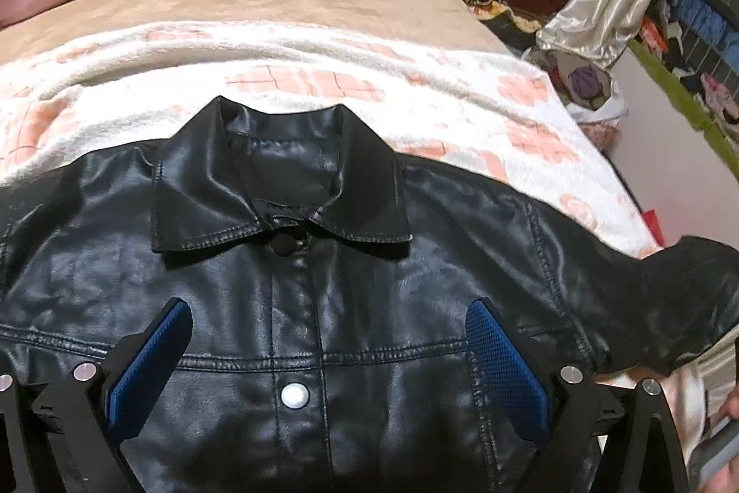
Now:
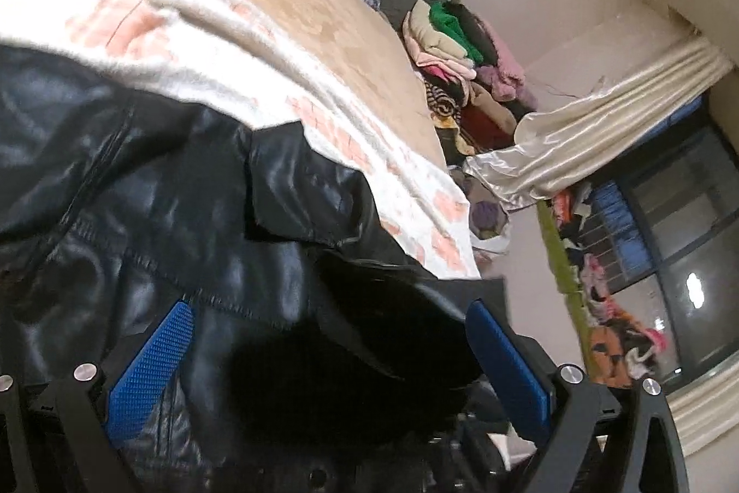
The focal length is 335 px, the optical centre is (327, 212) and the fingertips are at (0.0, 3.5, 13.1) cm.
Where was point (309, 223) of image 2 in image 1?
[252, 212]
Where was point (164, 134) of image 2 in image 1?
[49, 207]
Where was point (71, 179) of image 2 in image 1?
out of view
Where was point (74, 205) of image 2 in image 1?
out of view
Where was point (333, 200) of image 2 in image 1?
[311, 159]
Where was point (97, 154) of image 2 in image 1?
out of view
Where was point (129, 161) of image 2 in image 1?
[23, 250]
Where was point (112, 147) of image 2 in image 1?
[2, 247]
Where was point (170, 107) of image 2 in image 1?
[50, 179]
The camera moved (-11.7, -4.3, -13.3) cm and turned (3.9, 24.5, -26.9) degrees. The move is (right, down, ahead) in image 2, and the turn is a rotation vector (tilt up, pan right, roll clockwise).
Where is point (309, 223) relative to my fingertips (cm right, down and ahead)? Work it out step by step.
Match in image 1: (252, 212)
Lens distortion: small
With the camera's turn undone = (252, 212) rotated by (-3.9, -24.5, 26.9) degrees = (85, 157)
Disparity in x = 85 - 309 = -224 px
Pixels from centre = 85 - 327 = -242 px
Depth = (focal length * move right - pixels from centre * move ahead) / disparity = (335 * (-11.7) - (-242) * (-13.3)) / (-224) = (-3919.5 - 3218.6) / (-224) = -7138.1 / (-224) = 31.9 cm
Right of the camera = (x - centre x) * depth / focal length = (309 - 327) * 31.9 / 335 = -1.7 cm
Down from the camera = (y - centre y) * depth / focal length = (223 - 212) * 31.9 / 335 = 1.0 cm
Offset = (right, down, depth) - fingertips = (-1.7, 1.0, 31.9) - (0.0, 3.5, 13.1) = (-1.7, -2.5, 18.8) cm
Between the fingers? no
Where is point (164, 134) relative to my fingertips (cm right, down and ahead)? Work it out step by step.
Match in image 1: (49, 207)
Lens distortion: too large to triangulate
Estimated depth: about 22.3 cm
Right of the camera: about -12.0 cm
Down from the camera: about -5.7 cm
Offset = (right, down, depth) - fingertips = (-12.0, -5.7, 22.3) - (0.0, 3.5, 13.1) = (-12.0, -9.2, 9.2) cm
Between the fingers? no
